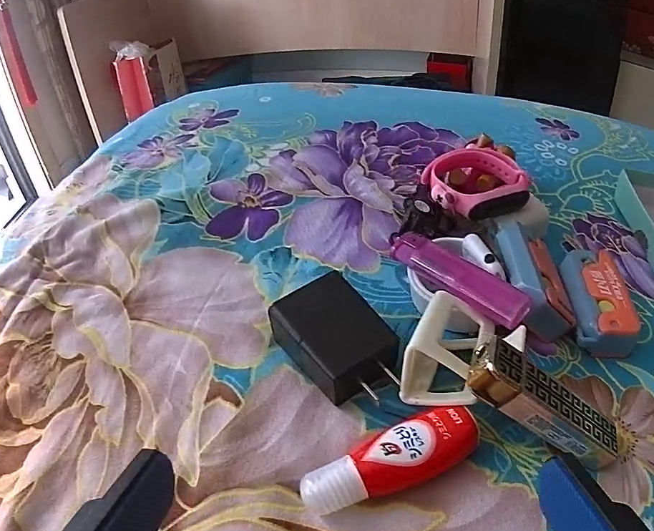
Quick sanity check: the white cap at pixel (332,486) more than 350mm out from the camera? No
Depth to the pink wristband at pixel (478,182), please. 273mm
how far behind the black plug adapter at pixel (328,337), depth-wise, is the flowered cloth at pixel (74,335)? 41mm
Say the depth of the spot at pixel (267,216). 308mm
Say whether the purple lighter at pixel (460,278) is located less than 430mm from the camera that shot this. Yes
If I'm looking through this camera, how far away is the spot at pixel (157,72)? 1228mm
Say the depth of the spot at pixel (353,43). 1398mm
Is the spot at pixel (432,405) in front of the spot at pixel (525,54), as seen from the camera? Yes
